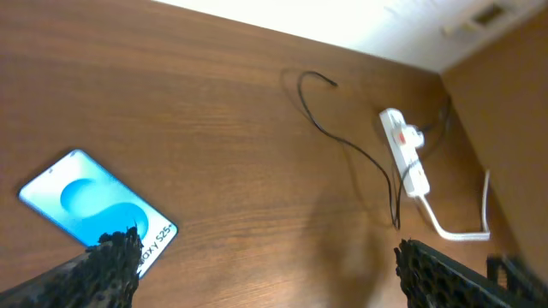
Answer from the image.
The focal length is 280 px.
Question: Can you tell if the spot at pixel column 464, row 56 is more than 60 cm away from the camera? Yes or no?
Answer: Yes.

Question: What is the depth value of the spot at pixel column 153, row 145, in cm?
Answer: 38.3 cm.

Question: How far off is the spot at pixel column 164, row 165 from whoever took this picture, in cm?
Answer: 38.1 cm.

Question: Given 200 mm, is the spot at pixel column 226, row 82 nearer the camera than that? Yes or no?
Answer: No.

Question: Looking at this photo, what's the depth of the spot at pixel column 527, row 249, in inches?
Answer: 29.5 in.

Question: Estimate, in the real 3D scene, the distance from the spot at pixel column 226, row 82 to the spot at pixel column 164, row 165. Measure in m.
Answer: 0.188 m.

